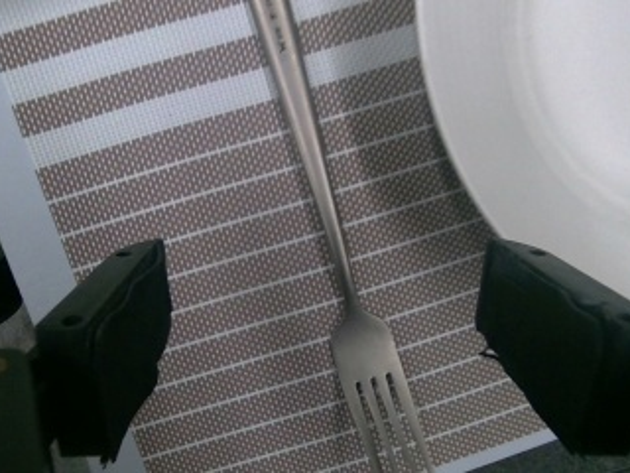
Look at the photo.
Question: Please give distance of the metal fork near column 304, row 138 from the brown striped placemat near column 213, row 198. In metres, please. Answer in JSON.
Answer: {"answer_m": 0.038}

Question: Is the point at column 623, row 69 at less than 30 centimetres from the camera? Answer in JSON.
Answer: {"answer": true}

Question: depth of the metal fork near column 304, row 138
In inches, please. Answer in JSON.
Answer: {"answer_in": 5.9}

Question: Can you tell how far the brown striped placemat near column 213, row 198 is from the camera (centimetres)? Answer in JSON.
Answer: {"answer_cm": 15.1}

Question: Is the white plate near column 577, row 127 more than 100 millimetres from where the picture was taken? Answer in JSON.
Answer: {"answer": true}

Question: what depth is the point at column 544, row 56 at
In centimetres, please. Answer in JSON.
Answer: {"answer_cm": 15.4}

